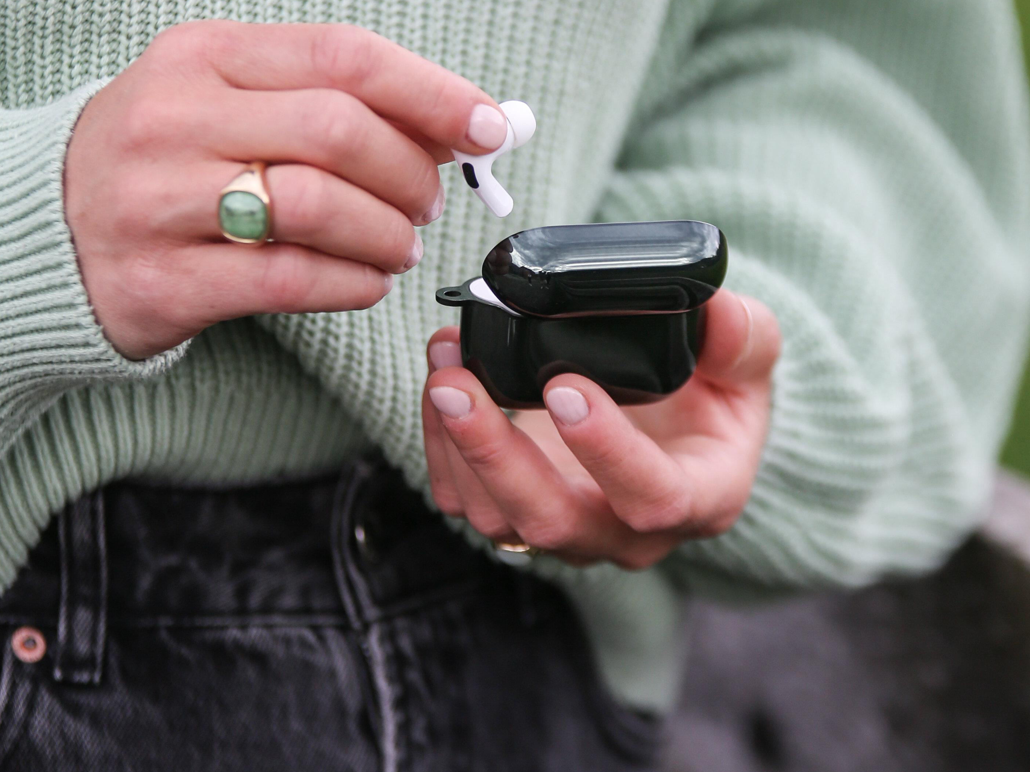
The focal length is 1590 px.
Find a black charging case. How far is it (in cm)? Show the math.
Pixel: (591, 309)
Edges: (461, 337), (723, 277)
Size in the image = √((723 - 461)² + (337 - 277)²) = 269 px
Physical size ≈ 6.8 cm
Distance from the camera = focal length · physical size / size in the image = 1590 · 6.8 / 269 = 40.2 cm
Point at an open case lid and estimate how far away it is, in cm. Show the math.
Pixel: (608, 269)
Edges: (481, 272), (723, 263)
Size in the image = √((723 - 481)² + (272 - 263)²) = 242 px
Physical size ≈ 5.9 cm
Distance from the camera = focal length · physical size / size in the image = 1590 · 5.9 / 242 = 38.8 cm
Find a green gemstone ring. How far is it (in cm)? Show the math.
Pixel: (246, 207)
Edges: (244, 244), (249, 163)
Size in the image = √((249 - 244)² + (244 - 163)²) = 81 px
Physical size ≈ 1.8 cm
Distance from the camera = focal length · physical size / size in the image = 1590 · 1.8 / 81 = 35.3 cm
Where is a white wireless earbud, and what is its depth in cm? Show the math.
Pixel: (486, 162)
Edges: (481, 200), (521, 103)
Size in the image = √((521 - 481)² + (200 - 103)²) = 105 px
Physical size ≈ 2.5 cm
Distance from the camera = focal length · physical size / size in the image = 1590 · 2.5 / 105 = 37.9 cm
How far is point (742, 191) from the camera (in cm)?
55.7
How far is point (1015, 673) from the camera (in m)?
0.625
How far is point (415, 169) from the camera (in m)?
0.365
